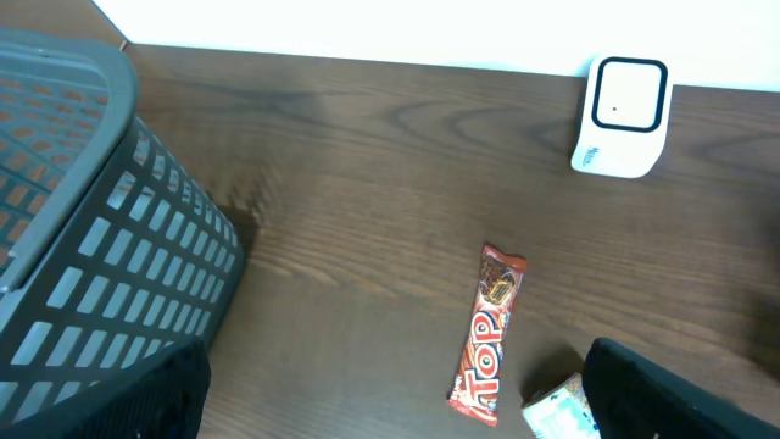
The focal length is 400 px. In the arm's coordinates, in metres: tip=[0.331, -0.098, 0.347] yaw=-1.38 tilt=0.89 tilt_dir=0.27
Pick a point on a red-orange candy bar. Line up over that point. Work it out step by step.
Red-orange candy bar: at (475, 389)
Going straight down, the gripper lands at: (424, 391)
Error right in the image ≈ 0.052 m
Error up in the image ≈ 0.002 m
Image right, in the arm's axes = (cos(yaw), sin(yaw)) = (cos(-1.38), sin(-1.38)) = (0.190, -0.982)
Image up, in the arm's axes = (-sin(yaw), cos(yaw)) = (0.982, 0.190)
Move = error right × image right + error up × image up = 0.052 × (0.190, -0.982) + 0.002 × (0.982, 0.190) = (0.012, -0.051) m
Goal = tip + move = (0.331, -0.098) + (0.012, -0.051) = (0.343, -0.149) m
Length of the move = √(0.012² + (-0.051)²) = 0.052 m
Lined up already (within 0.02 m)? 0.052 ≥ 0.02, so no
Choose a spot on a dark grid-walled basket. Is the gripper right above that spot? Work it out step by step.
Dark grid-walled basket: at (123, 254)
Going straight down, the gripper lands at: (424, 391)
Error right in the image ≈ -0.218 m
Error up in the image ≈ 0.088 m
Image right, in the arm's axes = (cos(yaw), sin(yaw)) = (cos(-1.38), sin(-1.38)) = (0.190, -0.982)
Image up, in the arm's axes = (-sin(yaw), cos(yaw)) = (0.982, 0.190)
Move = error right × image right + error up × image up = -0.218 × (0.190, -0.982) + 0.088 × (0.982, 0.190) = (0.045, 0.231) m
Goal = tip + move = (0.331, -0.098) + (0.045, 0.231) = (0.376, 0.133) m
Length of the move = √(0.045² + 0.231²) = 0.235 m
Lined up (within 0.02 m)? 0.235 ≥ 0.02, so no
